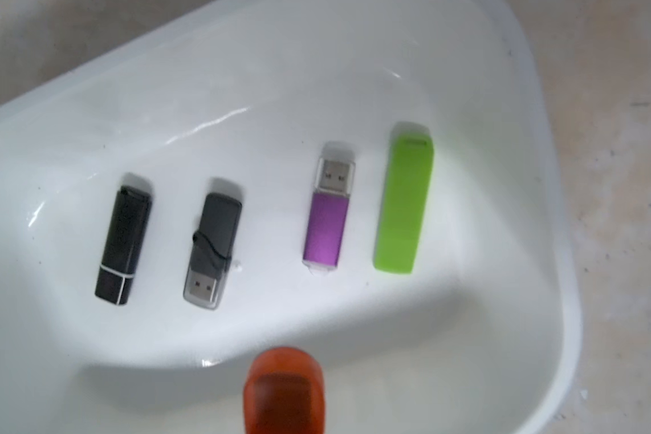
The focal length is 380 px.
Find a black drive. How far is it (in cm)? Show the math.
Location: (124, 247)
Opposite edges: (110, 302), (136, 188)
Apparent span = √((136 − 110)² + (302 − 188)²) = 117 px
Real span ≈ 5.8 cm
Distance = focal length × real span ÷ apparent span = 380 × 5.8 ÷ 117 = 18.8 cm
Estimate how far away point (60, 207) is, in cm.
20.3
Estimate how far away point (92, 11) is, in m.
0.181
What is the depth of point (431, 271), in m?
0.185
